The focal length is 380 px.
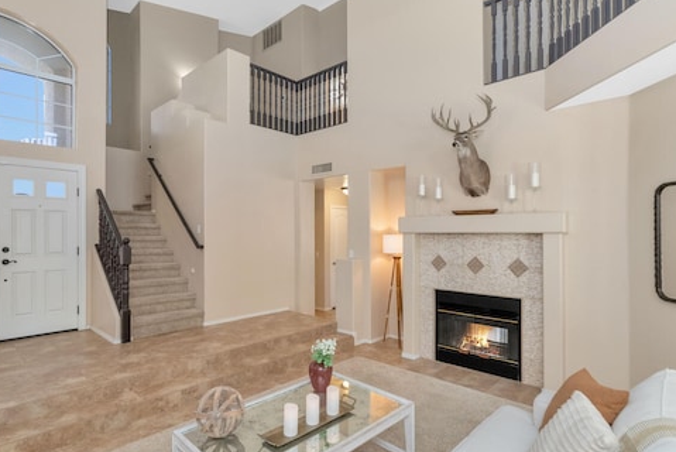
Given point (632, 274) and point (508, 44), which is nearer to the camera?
point (632, 274)

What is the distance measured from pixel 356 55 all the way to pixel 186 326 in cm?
473

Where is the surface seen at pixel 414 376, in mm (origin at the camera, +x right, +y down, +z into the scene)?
(875, 1757, 4372)

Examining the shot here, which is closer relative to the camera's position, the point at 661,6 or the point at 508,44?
the point at 661,6

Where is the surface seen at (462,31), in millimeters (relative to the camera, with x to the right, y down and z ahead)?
(1517, -2387, 4808)

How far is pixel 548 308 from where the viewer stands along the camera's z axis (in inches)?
159

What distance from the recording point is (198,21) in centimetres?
846

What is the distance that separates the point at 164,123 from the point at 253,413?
5.51 metres

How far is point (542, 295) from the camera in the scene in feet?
13.6

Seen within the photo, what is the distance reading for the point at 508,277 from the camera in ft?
14.4

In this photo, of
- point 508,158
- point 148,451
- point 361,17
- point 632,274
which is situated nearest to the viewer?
point 148,451

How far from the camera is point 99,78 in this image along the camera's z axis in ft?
17.3

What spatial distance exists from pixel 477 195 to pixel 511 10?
2.29 meters

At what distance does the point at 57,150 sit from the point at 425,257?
513 cm

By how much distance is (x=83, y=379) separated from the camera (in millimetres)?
3320

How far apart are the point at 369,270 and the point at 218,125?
3.15m

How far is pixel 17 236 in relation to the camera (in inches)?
179

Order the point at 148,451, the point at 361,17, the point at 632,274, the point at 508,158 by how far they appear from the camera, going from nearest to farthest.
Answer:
the point at 148,451 → the point at 632,274 → the point at 508,158 → the point at 361,17

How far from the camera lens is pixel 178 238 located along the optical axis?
6.00 metres

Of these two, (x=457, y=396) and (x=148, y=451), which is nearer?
(x=148, y=451)

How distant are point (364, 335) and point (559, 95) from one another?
12.7 ft

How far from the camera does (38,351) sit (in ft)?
13.3

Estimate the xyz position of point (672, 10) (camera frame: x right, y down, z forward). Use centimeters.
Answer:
(224, -144, 269)
